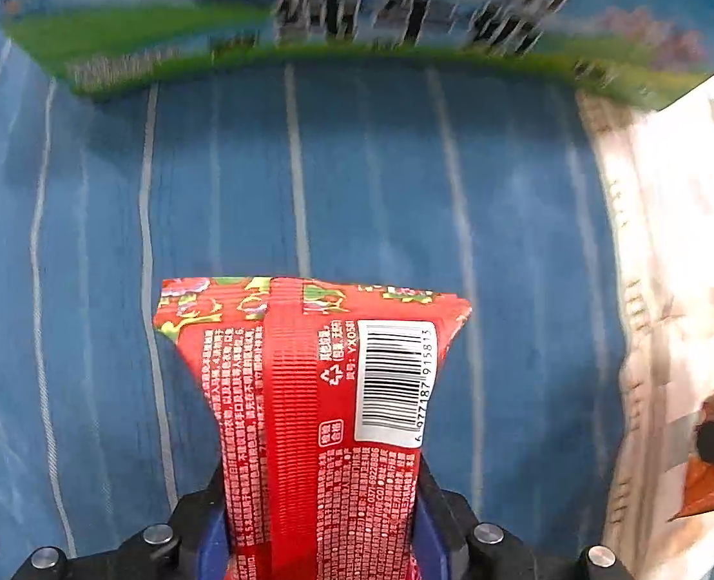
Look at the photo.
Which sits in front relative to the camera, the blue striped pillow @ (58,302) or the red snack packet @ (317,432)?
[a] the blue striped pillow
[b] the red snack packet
[b]
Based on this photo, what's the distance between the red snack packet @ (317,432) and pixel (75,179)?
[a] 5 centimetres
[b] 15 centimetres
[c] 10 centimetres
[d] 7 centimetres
[b]
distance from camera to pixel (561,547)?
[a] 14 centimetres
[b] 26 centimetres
[a]
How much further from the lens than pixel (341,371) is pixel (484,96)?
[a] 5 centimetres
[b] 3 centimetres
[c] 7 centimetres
[c]
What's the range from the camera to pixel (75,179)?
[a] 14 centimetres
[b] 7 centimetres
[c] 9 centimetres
[a]
